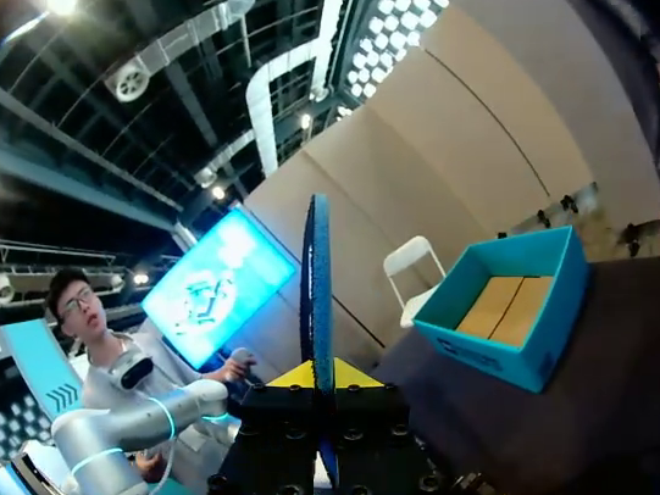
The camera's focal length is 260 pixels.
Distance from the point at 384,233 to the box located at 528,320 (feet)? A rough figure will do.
5
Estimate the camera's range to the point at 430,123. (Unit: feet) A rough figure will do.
6
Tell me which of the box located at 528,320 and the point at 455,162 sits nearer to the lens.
box located at 528,320
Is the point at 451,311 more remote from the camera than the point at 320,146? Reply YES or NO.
NO
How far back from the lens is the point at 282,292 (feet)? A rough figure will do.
6
